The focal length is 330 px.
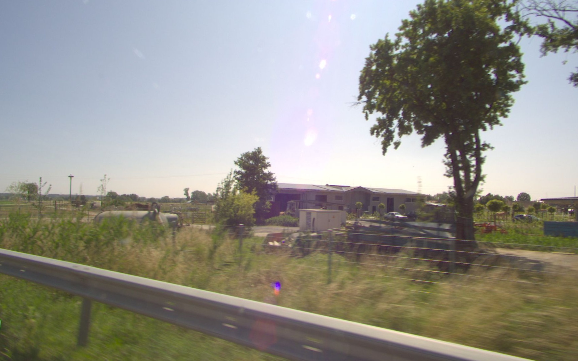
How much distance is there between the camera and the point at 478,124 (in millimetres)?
19223

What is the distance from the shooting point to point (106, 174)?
18.7 metres

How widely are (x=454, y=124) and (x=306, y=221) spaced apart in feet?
45.5

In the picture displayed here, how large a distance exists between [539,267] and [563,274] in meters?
1.28

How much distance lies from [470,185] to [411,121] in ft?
29.2

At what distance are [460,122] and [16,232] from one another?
22338mm

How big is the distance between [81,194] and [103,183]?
12.2 meters

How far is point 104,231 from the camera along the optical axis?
21.3 ft

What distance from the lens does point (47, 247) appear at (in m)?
6.88

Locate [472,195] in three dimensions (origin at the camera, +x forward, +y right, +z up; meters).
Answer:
(20.19, 11.38, -0.90)

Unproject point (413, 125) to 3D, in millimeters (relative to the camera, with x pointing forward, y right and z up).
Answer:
(27413, 10421, 4374)

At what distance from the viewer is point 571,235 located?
72.1ft

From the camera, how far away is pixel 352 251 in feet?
47.9

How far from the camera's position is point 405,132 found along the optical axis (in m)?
26.1

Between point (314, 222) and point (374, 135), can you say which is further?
point (314, 222)

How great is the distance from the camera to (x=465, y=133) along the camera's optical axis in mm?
19099

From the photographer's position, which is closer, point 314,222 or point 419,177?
point 419,177

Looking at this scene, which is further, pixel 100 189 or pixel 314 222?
pixel 314 222

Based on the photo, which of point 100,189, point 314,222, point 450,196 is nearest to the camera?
point 100,189

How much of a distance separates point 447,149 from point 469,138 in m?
4.02

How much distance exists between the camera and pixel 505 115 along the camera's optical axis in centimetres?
2046

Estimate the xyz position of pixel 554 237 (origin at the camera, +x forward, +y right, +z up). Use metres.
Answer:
(22.83, 18.69, -3.84)

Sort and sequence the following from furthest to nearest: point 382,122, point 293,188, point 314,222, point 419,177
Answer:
point 293,188
point 314,222
point 382,122
point 419,177
